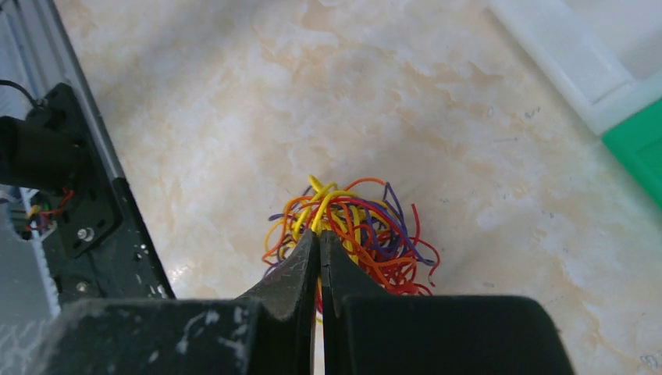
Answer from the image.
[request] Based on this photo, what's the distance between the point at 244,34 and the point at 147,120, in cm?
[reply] Around 13.2cm
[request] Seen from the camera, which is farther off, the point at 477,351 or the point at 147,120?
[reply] The point at 147,120
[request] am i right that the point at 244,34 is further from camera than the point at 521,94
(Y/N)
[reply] Y
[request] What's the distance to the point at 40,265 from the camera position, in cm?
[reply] Around 35.0cm
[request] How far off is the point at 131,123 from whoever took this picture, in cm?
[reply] Around 34.7cm
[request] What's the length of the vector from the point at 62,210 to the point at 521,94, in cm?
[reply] Around 42.6cm
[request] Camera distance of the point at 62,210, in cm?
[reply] Around 33.9cm
